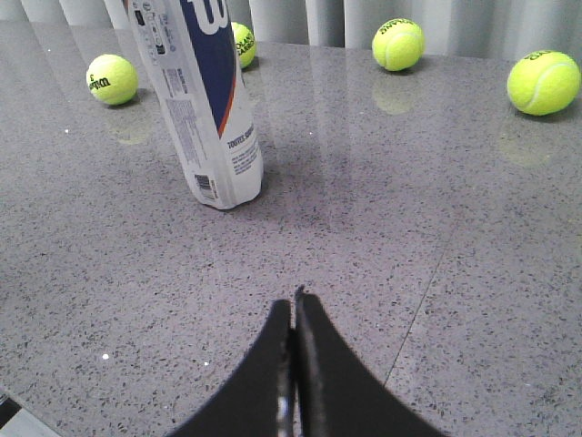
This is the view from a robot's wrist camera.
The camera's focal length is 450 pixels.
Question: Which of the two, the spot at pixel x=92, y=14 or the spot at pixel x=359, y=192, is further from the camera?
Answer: spot at pixel x=92, y=14

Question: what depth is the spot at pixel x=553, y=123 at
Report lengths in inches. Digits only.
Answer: 18.5

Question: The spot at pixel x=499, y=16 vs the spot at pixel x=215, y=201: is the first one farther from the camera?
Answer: yes

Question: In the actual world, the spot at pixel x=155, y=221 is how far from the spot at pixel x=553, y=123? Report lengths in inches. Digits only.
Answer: 16.4

